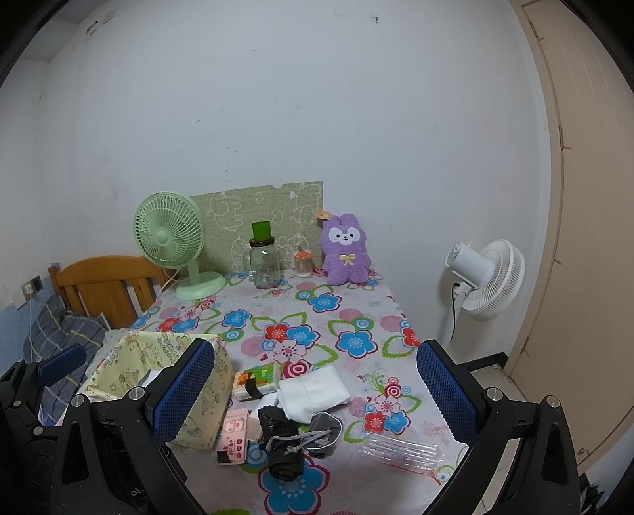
Is the purple plush toy located at (342, 240)'s pixel column index in the image lower than the white fan located at (491, 276)'s?
=> Yes
An arrow in the image starts at the purple plush toy located at (342, 240) and ends at the white fan located at (491, 276). Ignoring vertical movement, which way does it point, right or left?
=> Right
